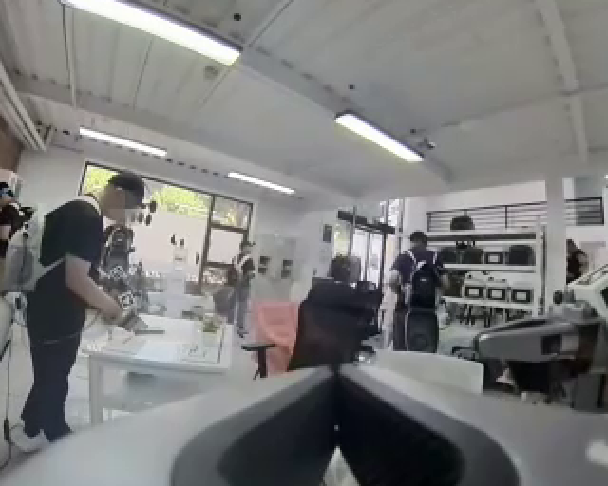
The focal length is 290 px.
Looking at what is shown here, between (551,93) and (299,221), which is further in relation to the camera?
(299,221)

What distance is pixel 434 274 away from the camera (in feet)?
8.48

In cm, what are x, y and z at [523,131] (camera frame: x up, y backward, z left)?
(120.8, -247.3, -239.0)

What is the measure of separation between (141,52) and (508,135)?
385.9 centimetres

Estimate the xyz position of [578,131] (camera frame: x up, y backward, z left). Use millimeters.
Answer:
(1053, -1920, -2625)

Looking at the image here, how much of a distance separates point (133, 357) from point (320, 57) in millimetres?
2381

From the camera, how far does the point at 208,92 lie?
2.74 metres

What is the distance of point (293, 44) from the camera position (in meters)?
1.96

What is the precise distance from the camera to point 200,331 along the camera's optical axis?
54.37 inches

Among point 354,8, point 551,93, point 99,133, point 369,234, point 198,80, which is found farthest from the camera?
point 369,234

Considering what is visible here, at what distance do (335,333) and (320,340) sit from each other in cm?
11.1

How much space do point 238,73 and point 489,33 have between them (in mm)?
2118

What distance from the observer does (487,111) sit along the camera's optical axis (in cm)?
231.7

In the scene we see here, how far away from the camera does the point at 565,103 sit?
71.92 inches

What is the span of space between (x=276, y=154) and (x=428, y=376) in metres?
3.81

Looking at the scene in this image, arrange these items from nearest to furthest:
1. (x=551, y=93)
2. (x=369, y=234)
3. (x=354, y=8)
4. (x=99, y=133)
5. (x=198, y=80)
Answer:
(x=354, y=8) < (x=551, y=93) < (x=198, y=80) < (x=99, y=133) < (x=369, y=234)

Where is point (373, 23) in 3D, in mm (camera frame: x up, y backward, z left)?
(1530, -1632, -462)

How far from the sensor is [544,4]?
0.92 metres

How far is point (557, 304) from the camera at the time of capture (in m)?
0.25

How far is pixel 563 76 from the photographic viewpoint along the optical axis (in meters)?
1.38

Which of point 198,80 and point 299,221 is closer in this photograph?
point 198,80

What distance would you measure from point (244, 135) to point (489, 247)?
11.563 feet

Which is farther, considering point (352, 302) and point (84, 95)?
point (84, 95)
